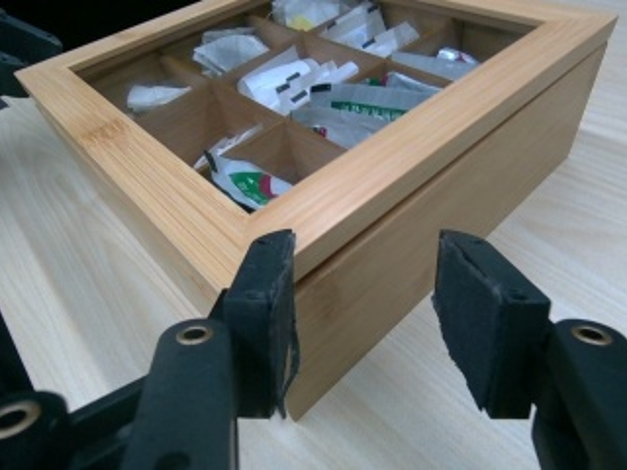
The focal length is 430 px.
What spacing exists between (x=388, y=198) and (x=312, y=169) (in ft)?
0.231

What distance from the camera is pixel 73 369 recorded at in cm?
21.7

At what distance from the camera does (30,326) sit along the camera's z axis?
0.241 m

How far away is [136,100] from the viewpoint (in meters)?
0.260

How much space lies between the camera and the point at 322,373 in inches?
6.90

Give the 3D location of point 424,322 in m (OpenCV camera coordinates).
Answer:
(0.054, 0.042, 0.204)

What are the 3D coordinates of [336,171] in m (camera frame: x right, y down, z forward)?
(0.008, -0.022, 0.147)

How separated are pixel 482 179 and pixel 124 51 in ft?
0.718

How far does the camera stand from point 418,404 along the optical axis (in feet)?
0.585

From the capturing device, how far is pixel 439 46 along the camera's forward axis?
0.248 metres

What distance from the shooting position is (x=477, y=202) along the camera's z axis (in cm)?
19.7

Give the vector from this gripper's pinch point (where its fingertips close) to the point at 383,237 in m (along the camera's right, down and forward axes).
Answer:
(0.012, -0.005, 0.041)

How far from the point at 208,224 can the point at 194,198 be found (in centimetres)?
1.5

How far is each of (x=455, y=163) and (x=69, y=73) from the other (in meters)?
0.210

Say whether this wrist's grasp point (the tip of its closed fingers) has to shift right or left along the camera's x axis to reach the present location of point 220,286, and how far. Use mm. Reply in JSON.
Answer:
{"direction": "left", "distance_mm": 34}

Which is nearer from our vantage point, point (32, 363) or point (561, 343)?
point (561, 343)

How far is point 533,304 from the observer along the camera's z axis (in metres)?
0.066

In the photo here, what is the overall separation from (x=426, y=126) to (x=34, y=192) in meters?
0.307

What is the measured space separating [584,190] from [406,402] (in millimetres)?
167

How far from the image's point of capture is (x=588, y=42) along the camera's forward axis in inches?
7.65

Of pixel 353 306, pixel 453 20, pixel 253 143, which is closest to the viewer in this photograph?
pixel 353 306

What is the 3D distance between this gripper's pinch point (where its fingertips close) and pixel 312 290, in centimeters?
3.2

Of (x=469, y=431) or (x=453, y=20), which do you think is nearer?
(x=469, y=431)

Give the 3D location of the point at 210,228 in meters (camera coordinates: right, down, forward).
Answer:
(-0.032, -0.002, 0.135)

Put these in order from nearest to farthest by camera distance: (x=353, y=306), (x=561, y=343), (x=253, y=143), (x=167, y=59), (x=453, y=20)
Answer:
(x=561, y=343), (x=353, y=306), (x=253, y=143), (x=453, y=20), (x=167, y=59)

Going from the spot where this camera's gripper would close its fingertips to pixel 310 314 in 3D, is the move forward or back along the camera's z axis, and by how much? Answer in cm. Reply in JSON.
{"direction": "forward", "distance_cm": 3.3}

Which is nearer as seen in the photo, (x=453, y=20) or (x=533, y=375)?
(x=533, y=375)
